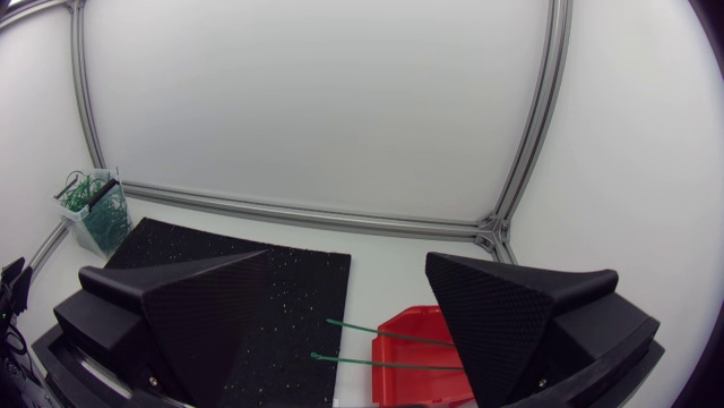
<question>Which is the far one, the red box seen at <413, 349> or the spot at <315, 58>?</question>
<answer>The spot at <315, 58>.</answer>
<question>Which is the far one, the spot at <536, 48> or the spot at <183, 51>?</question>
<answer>The spot at <183, 51>.</answer>
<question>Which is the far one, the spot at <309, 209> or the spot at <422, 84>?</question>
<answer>The spot at <309, 209>.</answer>
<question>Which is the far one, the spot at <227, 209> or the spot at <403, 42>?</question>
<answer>The spot at <227, 209>.</answer>
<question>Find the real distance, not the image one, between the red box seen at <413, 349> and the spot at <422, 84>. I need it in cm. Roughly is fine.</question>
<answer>About 49 centimeters.</answer>
